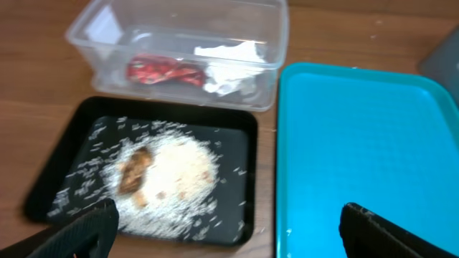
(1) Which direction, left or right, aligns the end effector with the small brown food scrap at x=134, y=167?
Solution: Left
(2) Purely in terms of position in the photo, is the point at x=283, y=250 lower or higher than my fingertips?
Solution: Lower
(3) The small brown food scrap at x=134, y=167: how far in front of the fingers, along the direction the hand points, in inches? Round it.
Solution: About 7 in
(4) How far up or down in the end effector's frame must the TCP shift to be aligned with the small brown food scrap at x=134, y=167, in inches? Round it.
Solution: 4 in down
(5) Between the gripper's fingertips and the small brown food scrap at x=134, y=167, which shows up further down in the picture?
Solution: The gripper's fingertips
